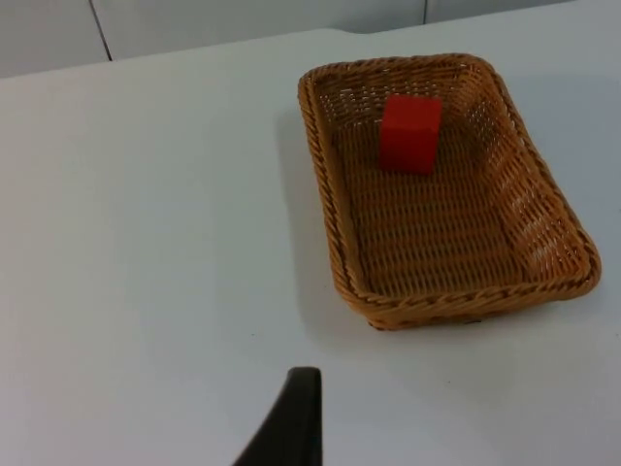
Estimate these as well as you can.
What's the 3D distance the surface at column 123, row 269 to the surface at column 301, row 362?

Approx. 0.18 m.

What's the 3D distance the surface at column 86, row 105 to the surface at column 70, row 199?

Approx. 0.15 m.

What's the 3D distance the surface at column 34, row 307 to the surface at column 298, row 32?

Approx. 0.46 m.

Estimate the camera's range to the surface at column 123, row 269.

Approx. 0.51 m.

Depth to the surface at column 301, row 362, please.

Approx. 0.45 m.

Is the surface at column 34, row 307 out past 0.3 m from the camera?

Yes.

